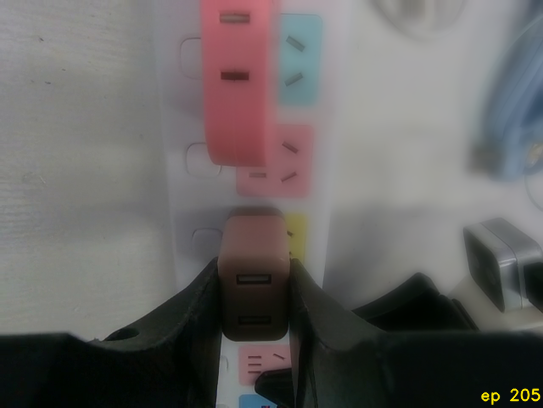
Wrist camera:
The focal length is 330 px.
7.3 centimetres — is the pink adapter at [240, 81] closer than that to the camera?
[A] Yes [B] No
B
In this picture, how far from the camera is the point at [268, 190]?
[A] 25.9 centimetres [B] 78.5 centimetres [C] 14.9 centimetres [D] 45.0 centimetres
C
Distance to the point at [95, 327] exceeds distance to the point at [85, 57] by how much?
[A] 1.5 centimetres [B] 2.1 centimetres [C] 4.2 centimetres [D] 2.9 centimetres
C
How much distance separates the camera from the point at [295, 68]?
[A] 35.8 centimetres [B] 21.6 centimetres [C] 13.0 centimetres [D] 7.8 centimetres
C
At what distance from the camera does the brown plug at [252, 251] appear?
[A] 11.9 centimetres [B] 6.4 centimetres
A
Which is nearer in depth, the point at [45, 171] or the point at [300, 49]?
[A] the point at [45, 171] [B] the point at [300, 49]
B
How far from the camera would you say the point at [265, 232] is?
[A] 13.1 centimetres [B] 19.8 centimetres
A
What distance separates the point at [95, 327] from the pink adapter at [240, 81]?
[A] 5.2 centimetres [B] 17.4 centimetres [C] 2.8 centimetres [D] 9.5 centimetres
B
